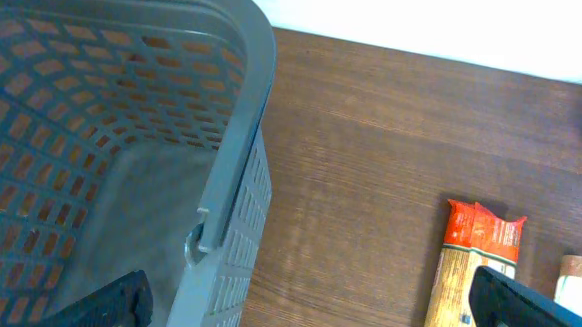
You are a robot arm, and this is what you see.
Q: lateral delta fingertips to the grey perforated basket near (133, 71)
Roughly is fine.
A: I'd say 7 in left.
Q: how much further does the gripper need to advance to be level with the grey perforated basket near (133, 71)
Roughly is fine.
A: Something like 10 in.
